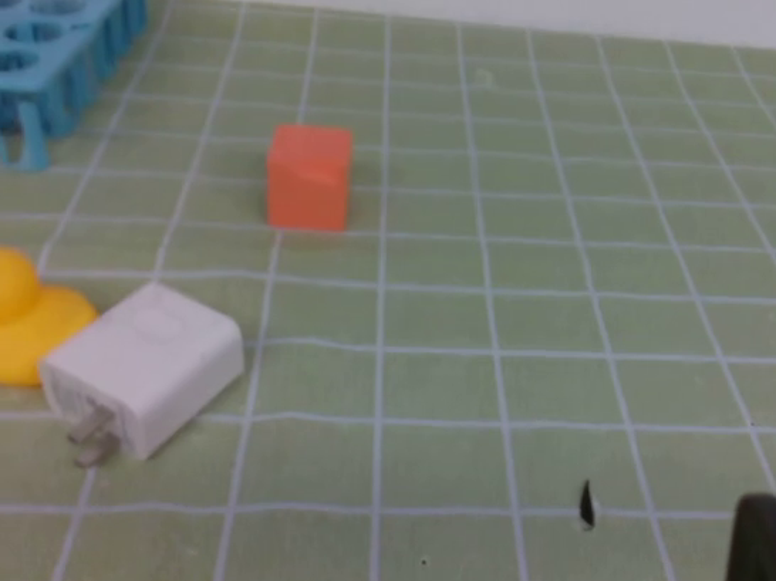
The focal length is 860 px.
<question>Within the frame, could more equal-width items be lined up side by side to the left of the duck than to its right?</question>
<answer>No.</answer>
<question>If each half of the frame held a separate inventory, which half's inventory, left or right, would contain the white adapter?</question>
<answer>Left.</answer>
